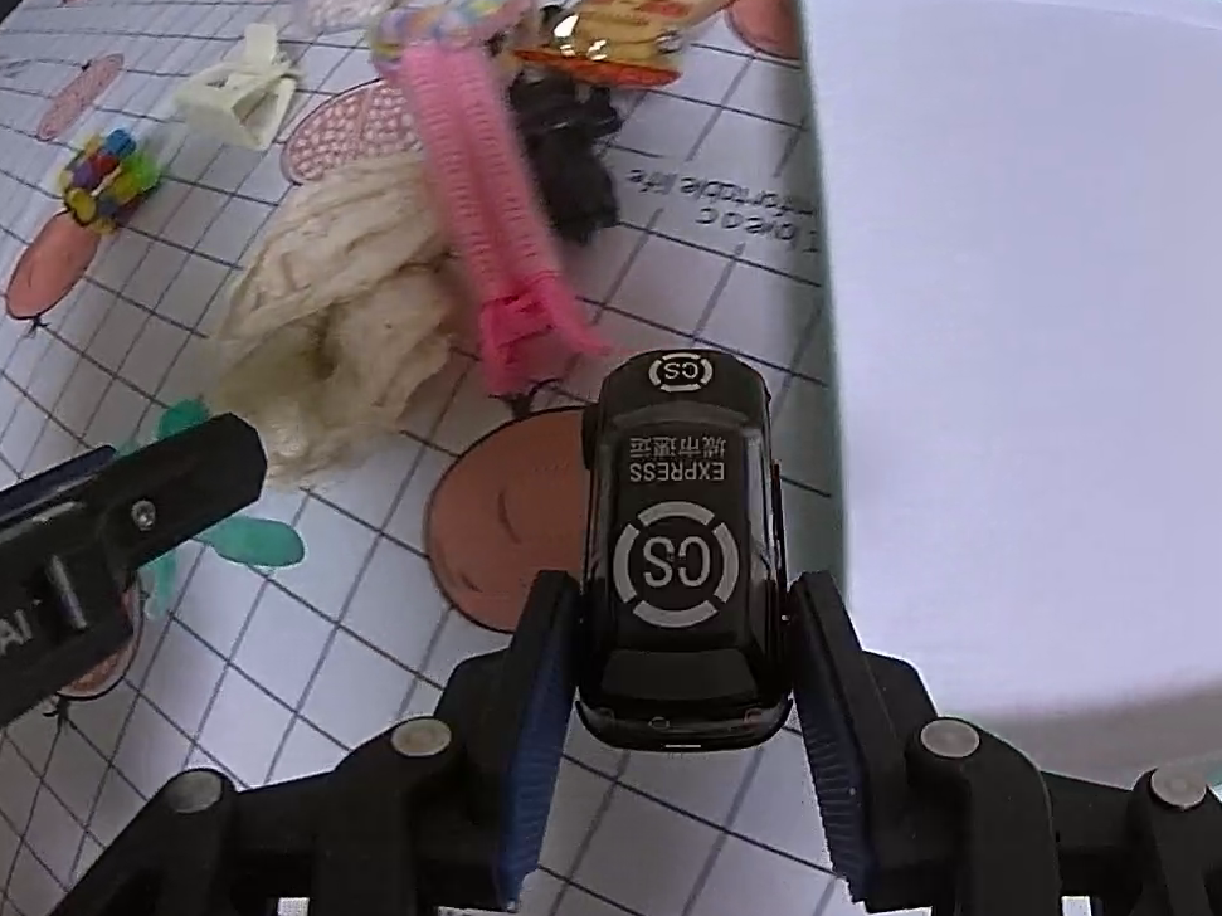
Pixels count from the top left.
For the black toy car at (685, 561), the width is 0.03 m.
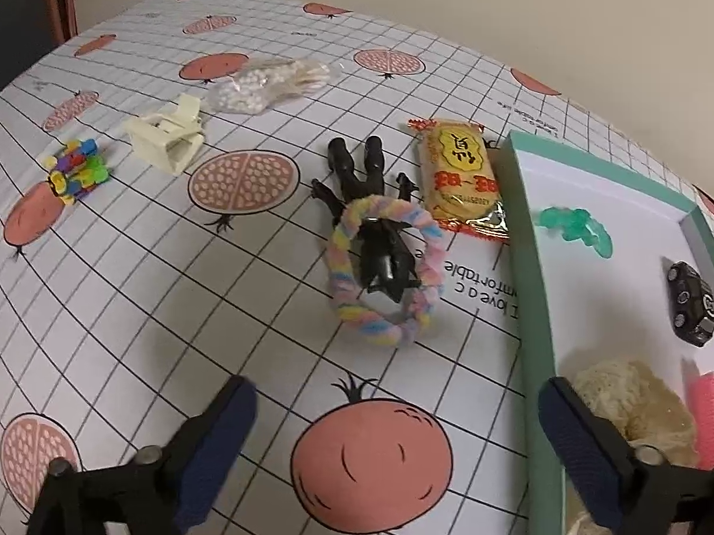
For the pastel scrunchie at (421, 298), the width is 0.05 m.
